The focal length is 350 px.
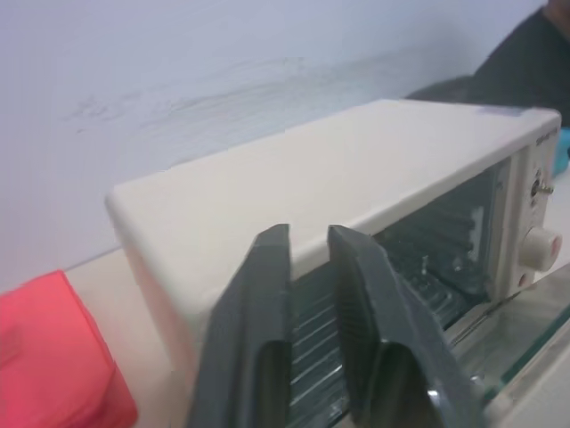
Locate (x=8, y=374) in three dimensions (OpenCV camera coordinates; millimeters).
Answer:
(-230, 133, 288)

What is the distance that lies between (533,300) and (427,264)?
3.60 inches

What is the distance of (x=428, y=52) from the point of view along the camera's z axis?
788 mm

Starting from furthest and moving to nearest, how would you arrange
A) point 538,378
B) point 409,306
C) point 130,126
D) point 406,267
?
point 130,126 > point 406,267 > point 538,378 > point 409,306

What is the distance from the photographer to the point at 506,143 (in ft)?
0.74

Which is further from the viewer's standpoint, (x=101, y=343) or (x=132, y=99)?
(x=132, y=99)

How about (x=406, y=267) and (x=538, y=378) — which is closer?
(x=538, y=378)

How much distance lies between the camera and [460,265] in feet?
1.07

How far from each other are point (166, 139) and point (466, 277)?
0.44m

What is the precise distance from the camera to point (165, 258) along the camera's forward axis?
15.3 cm

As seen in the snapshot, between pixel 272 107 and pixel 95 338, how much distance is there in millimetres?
450

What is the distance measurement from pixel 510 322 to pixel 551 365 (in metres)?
0.04

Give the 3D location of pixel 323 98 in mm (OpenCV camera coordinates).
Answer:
(73, -222, 667)

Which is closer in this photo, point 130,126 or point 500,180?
point 500,180

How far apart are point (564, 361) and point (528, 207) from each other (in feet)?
0.41

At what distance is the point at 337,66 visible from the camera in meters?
0.65

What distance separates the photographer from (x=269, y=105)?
607 mm

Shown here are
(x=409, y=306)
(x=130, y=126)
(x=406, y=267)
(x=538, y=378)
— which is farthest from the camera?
(x=130, y=126)

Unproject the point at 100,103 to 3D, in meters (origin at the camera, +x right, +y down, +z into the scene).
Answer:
(-0.244, -0.147, 0.460)

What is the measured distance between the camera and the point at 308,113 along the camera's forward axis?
65.4 cm

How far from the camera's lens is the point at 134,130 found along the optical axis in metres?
0.50

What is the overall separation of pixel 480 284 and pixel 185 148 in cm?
44.0

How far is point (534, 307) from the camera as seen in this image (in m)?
0.30
